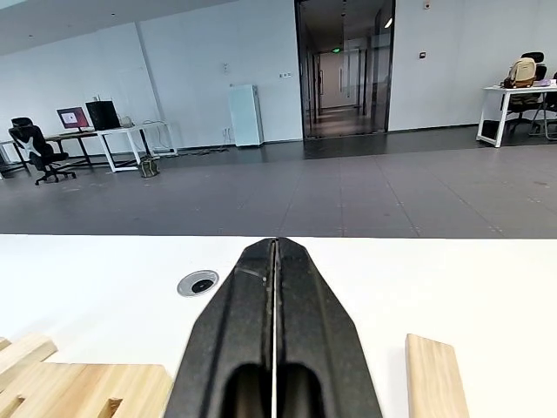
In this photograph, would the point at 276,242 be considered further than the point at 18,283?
No

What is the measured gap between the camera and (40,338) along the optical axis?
0.912 feet

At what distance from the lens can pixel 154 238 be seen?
507 millimetres

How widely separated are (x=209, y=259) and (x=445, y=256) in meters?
0.34

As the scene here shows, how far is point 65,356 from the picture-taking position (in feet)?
0.89

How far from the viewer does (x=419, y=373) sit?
0.21 m

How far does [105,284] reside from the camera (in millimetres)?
388

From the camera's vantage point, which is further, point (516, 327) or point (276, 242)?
point (516, 327)

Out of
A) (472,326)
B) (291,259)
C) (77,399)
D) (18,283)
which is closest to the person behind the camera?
(291,259)

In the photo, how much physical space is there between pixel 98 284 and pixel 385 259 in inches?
16.45

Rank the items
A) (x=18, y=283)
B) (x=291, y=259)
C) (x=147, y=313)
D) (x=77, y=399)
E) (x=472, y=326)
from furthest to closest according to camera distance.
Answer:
(x=18, y=283)
(x=147, y=313)
(x=472, y=326)
(x=77, y=399)
(x=291, y=259)

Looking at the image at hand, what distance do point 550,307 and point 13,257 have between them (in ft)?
2.68

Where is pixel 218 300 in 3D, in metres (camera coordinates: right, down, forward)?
(-0.015, 0.019, 0.065)

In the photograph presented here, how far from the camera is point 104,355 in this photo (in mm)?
268

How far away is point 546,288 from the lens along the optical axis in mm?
287

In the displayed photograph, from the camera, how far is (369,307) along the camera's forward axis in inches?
11.43

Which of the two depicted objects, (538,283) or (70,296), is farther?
(70,296)

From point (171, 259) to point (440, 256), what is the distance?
1.312ft

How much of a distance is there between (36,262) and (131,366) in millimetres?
392

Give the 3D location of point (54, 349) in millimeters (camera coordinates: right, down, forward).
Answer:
(-239, 134, 281)

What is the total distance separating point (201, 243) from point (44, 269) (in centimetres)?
26.2

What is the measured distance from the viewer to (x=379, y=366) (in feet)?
0.74

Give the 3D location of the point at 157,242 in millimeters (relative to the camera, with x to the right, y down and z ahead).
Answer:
(-222, 33, 490)
